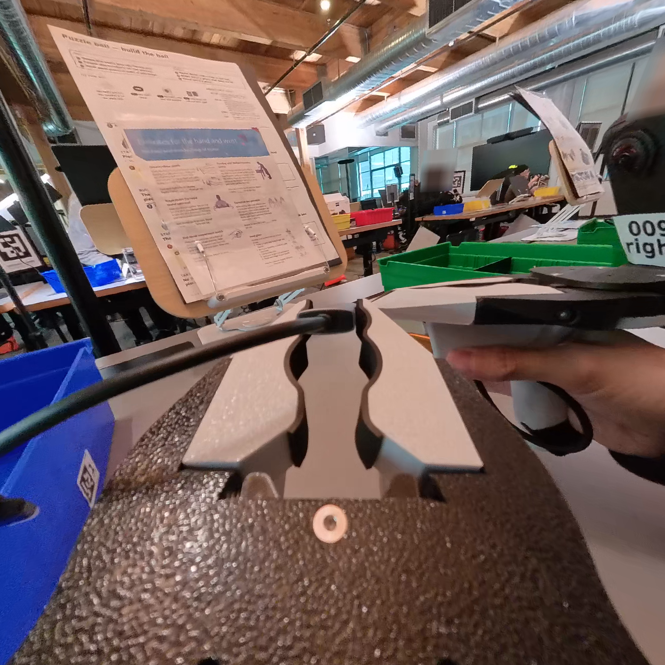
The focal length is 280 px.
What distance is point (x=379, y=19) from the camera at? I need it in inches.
165.3 in
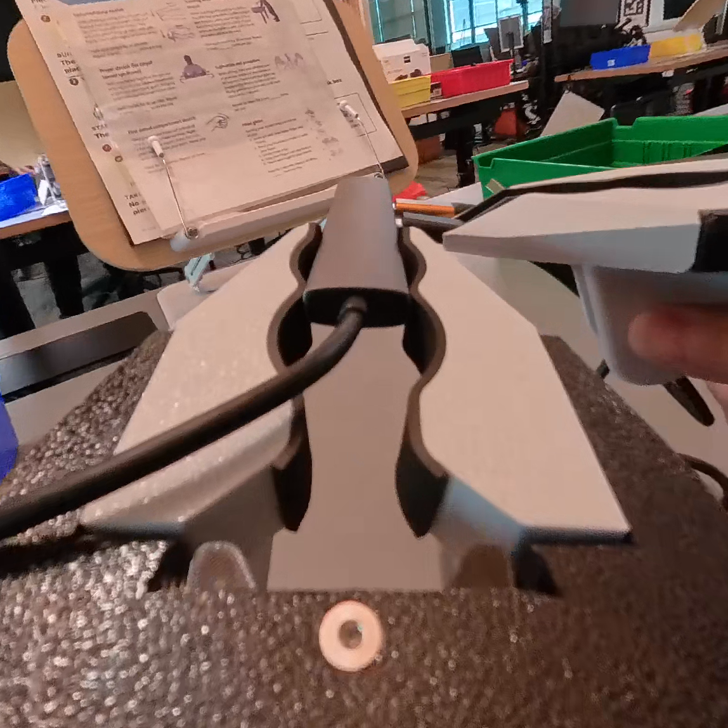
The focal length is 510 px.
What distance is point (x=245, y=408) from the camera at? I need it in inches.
3.0 in
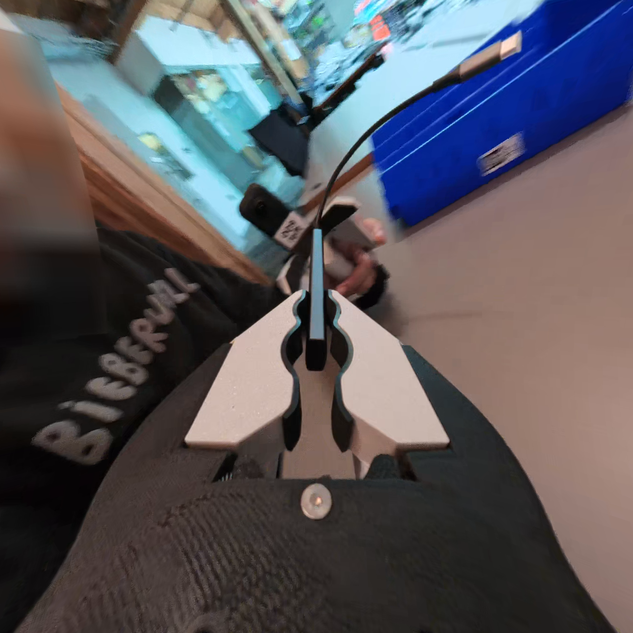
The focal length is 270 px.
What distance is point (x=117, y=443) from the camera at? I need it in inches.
11.0 in
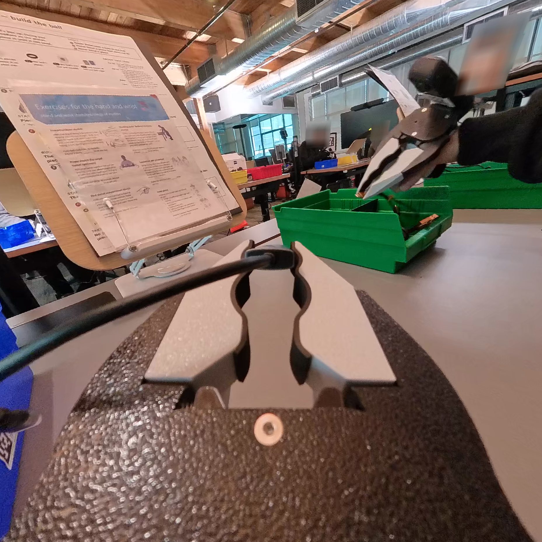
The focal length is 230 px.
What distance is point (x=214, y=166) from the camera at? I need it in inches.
20.2 in
